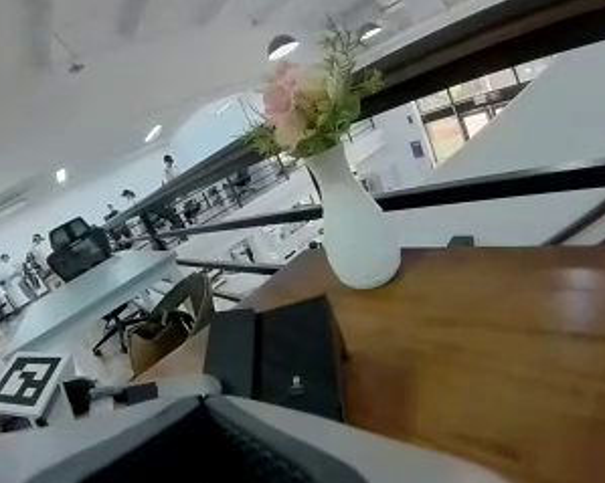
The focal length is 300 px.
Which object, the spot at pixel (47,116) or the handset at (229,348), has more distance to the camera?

It's the spot at pixel (47,116).

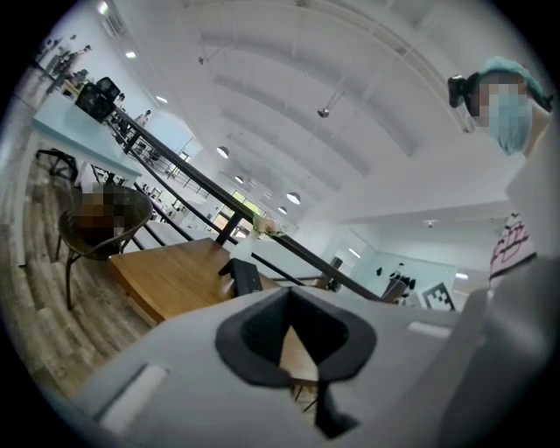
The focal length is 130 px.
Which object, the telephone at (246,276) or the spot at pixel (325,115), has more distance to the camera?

It's the spot at pixel (325,115).

